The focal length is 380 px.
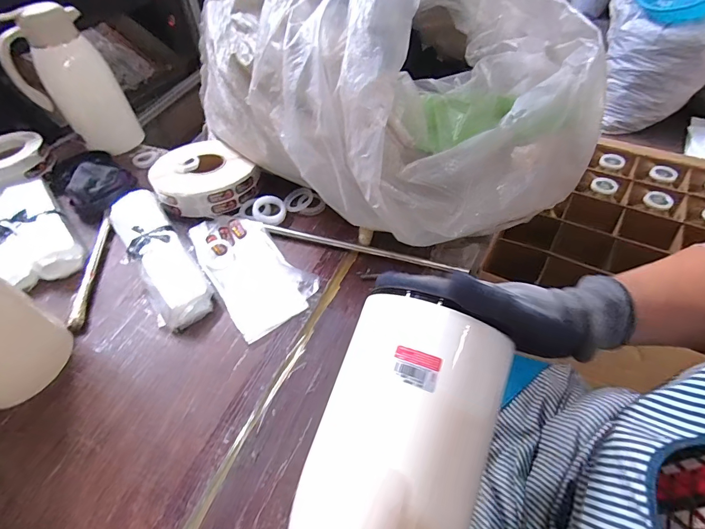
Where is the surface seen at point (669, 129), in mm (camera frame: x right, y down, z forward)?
(1807, -770, 2161)

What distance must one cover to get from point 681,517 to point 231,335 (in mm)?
489

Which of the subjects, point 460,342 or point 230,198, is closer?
point 460,342

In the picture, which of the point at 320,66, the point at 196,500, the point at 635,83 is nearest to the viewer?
the point at 196,500

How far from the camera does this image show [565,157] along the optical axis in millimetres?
557

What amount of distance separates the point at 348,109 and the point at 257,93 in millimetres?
158

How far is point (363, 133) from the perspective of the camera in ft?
1.48

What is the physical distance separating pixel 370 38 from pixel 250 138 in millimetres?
289

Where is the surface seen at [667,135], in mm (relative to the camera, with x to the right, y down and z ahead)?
(1798, -733, 2165)

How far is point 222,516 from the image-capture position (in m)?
0.40

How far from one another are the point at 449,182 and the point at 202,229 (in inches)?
17.21

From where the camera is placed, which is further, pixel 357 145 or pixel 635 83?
pixel 635 83

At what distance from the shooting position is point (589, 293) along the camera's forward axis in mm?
305

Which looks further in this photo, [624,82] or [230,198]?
[624,82]

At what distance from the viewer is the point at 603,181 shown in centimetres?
100.8

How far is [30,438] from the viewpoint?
475 millimetres

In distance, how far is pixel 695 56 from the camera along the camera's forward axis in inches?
80.56

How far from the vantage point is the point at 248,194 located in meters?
0.73

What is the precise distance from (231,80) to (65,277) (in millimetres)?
435

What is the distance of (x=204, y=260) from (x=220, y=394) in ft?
0.81

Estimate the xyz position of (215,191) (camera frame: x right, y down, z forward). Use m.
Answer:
(-0.244, -0.129, 0.674)

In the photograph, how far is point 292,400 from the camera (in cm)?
47.7

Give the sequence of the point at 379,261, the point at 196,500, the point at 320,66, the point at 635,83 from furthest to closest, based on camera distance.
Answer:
1. the point at 635,83
2. the point at 379,261
3. the point at 320,66
4. the point at 196,500
